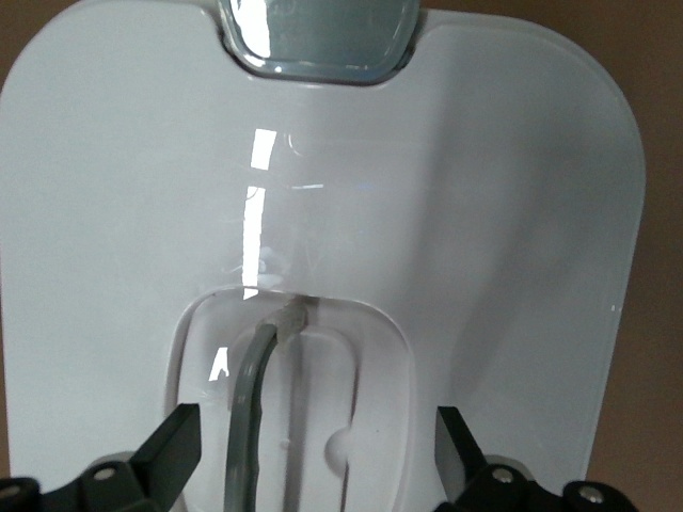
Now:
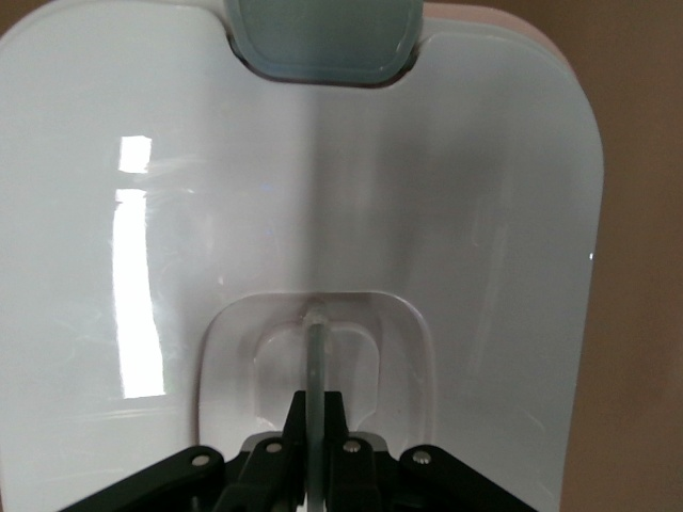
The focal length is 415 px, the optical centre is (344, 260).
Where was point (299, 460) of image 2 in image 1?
on the gripper
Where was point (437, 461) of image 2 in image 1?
on the gripper
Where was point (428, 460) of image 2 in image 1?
on the gripper
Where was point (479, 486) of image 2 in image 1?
on the gripper
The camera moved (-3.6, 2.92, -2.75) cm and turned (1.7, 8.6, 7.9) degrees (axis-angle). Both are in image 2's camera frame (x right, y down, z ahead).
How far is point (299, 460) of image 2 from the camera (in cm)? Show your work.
Match in image 1: it moves with the camera, so can't triangulate
Depth ≈ 12.2 cm
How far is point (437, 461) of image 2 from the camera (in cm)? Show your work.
Match in image 1: it moves with the camera, so can't triangulate
Depth ≈ 11.0 cm
